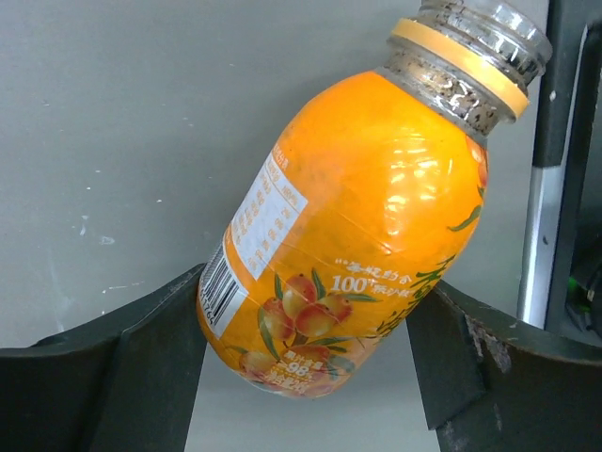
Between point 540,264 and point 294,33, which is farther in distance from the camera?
point 540,264

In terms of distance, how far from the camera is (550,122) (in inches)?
5.20

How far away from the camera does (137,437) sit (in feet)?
0.223

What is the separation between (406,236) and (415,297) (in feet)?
0.069

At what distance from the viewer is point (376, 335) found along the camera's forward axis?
0.333 ft

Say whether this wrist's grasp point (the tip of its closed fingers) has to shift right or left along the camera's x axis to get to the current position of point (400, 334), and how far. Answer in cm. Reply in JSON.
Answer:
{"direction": "right", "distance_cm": 2.8}

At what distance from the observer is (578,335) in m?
0.162

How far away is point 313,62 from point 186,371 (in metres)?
0.105

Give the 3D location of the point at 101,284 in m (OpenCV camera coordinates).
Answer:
(-0.094, 0.027, 0.167)

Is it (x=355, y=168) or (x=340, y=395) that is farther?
(x=340, y=395)

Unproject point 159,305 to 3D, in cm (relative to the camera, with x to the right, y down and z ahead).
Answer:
(-3.9, 2.1, 9.8)

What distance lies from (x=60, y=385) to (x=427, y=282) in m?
0.078

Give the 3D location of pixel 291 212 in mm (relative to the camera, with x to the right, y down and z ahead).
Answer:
(-4, -3, 90)

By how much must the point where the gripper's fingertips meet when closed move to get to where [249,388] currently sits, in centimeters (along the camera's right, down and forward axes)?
(-3.0, 6.6, 4.4)

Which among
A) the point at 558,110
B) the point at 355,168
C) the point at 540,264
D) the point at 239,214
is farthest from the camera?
the point at 540,264

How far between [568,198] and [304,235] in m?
0.118

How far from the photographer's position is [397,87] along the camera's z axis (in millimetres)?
84

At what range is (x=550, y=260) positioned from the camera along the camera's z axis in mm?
155

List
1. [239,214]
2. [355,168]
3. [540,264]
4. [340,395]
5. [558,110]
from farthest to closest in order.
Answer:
[340,395], [540,264], [558,110], [239,214], [355,168]

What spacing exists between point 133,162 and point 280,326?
91mm

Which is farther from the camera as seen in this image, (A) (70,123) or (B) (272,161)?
(A) (70,123)

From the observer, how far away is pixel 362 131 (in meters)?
0.082

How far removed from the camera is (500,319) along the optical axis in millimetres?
85

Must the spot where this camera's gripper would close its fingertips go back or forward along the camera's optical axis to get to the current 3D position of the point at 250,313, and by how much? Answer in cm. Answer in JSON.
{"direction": "back", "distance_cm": 4.8}

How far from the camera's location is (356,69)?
0.420 feet

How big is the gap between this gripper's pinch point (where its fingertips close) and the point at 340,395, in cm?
8.5

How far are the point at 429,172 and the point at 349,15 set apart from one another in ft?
0.237
